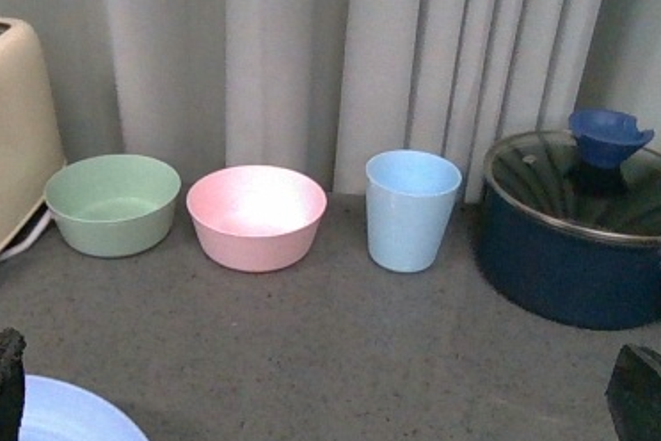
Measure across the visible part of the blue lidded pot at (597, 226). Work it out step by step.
Real span ≈ 14.1 cm
Edges: (648, 130), (648, 322)
Span in pixels = 322 − 130 = 192 px
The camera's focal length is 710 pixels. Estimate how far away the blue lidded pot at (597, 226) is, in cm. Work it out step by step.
Distance = focal length × real span ÷ span in pixels = 710 × 14.1 ÷ 192 = 52.1 cm
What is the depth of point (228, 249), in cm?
56.3
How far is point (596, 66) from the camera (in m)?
0.618
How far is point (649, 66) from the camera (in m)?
0.601
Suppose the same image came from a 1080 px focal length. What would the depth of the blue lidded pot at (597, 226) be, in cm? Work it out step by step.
Distance = focal length × real span ÷ span in pixels = 1080 × 14.1 ÷ 192 = 79.3 cm
